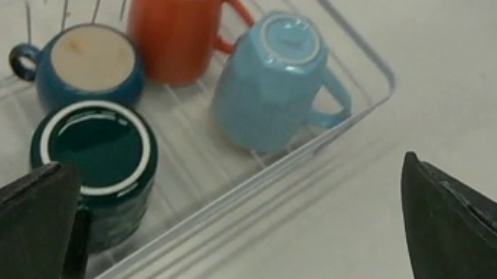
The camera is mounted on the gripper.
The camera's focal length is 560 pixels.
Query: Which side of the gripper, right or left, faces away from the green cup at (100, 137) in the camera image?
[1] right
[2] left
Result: 1
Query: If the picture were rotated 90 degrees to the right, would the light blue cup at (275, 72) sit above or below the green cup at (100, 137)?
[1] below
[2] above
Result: 1
